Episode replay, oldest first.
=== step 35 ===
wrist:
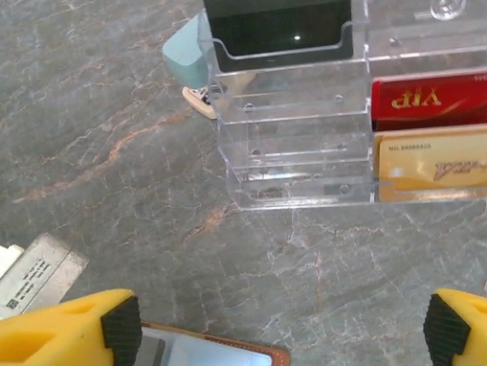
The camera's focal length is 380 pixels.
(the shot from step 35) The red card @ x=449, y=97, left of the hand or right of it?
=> Right
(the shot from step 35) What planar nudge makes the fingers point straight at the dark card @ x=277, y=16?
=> 0 cm left, 6 cm up
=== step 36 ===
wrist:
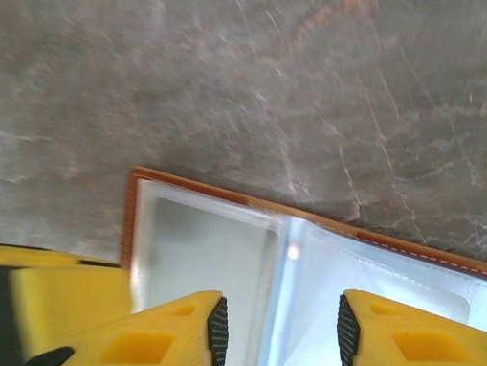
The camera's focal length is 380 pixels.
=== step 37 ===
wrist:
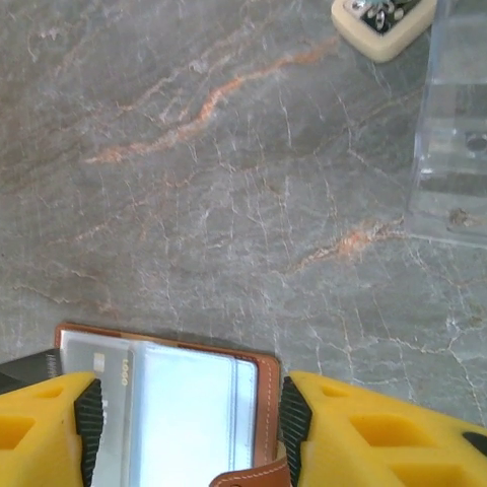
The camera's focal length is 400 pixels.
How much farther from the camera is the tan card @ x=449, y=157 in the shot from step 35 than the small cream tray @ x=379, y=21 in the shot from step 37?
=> 6 cm
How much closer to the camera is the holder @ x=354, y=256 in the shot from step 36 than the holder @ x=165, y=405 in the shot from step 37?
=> 10 cm
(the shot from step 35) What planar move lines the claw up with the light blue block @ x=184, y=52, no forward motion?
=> 7 cm left, 3 cm up
